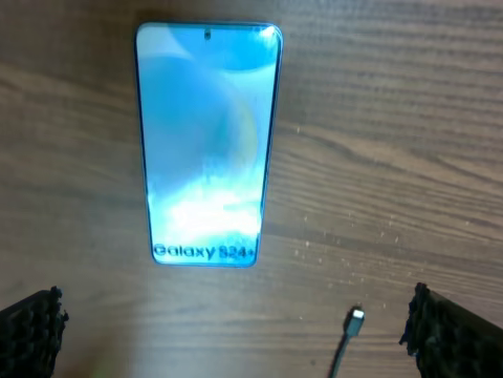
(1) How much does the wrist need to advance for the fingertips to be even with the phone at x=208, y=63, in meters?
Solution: 0.114 meters
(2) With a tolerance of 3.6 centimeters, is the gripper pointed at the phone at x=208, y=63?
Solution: No
